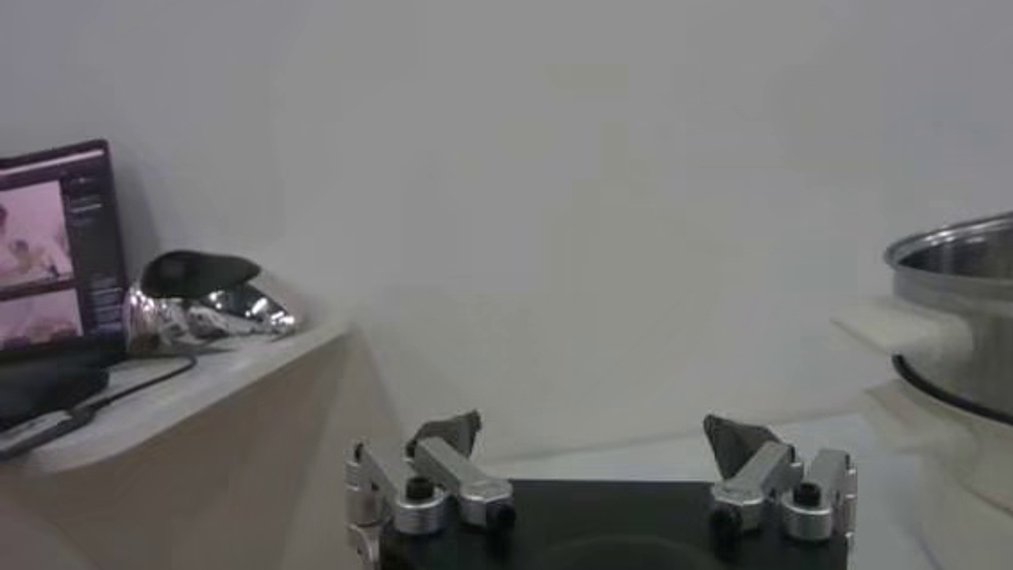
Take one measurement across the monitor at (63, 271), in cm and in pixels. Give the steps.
Physical span ≈ 26.3 cm
Edges: (63, 149), (63, 351)
Span in the image = 351 − 149 = 202 px
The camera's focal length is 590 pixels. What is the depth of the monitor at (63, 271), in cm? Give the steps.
Distance = focal length × physical span / span in the image = 590 × 26.3 / 202 = 76.8 cm
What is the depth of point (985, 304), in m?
0.303
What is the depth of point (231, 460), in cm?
81.2
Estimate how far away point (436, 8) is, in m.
0.685
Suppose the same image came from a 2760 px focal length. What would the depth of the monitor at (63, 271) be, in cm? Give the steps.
Distance = focal length × physical span / span in the image = 2760 × 26.3 / 202 = 359.3 cm
